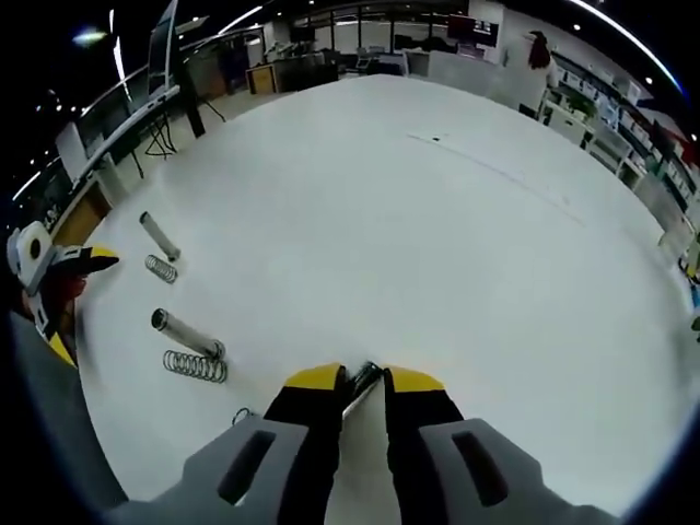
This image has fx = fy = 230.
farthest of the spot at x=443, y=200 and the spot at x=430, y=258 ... the spot at x=443, y=200
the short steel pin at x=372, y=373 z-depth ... 12.0 centimetres
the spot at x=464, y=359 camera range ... 12.6 centimetres
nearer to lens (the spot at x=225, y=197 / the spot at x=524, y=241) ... the spot at x=524, y=241
